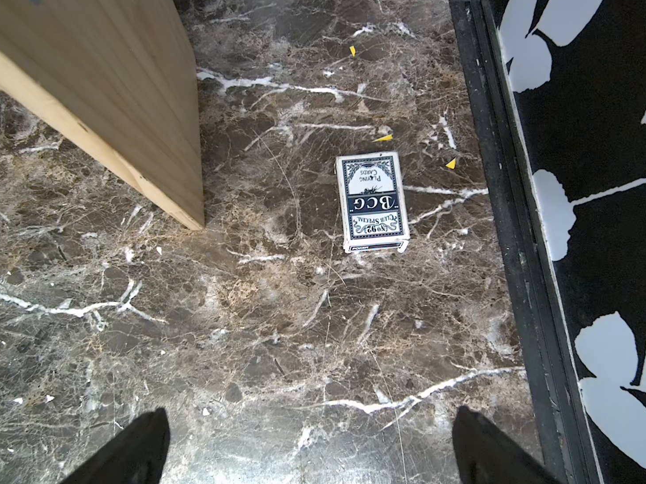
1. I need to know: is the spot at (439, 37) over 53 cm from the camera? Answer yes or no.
No.
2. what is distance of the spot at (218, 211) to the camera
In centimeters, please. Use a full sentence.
The z-distance from the camera to the spot at (218, 211) is 31.5 cm.
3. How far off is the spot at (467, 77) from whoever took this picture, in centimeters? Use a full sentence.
The z-distance from the camera to the spot at (467, 77) is 38.9 cm.
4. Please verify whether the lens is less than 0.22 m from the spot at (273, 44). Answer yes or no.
No.
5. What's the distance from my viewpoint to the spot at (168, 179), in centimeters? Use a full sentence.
The estimated depth of the spot at (168, 179) from the camera is 22.9 cm.
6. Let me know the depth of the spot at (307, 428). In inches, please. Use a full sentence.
The camera sees the spot at (307, 428) at a depth of 10.9 in.
